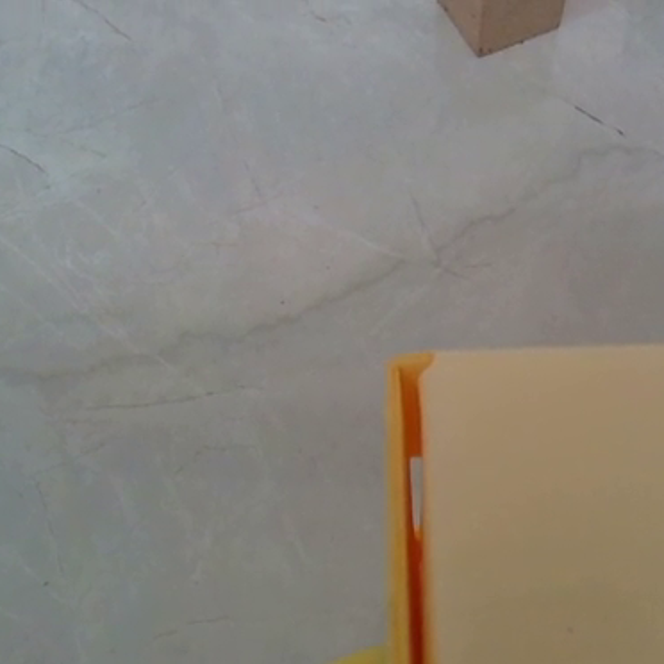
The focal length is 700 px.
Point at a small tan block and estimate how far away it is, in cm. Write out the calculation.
Location: (495, 24)
Endpoints: (456, 25), (557, 25)
Size in the image = 557 − 456 = 101 px
True size ≈ 3.2 cm
Depth = focal length × true size ÷ size in the image = 700 × 3.2 ÷ 101 = 22.2 cm
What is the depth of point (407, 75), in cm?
21.4
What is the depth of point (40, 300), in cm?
18.9
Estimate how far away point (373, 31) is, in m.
0.22
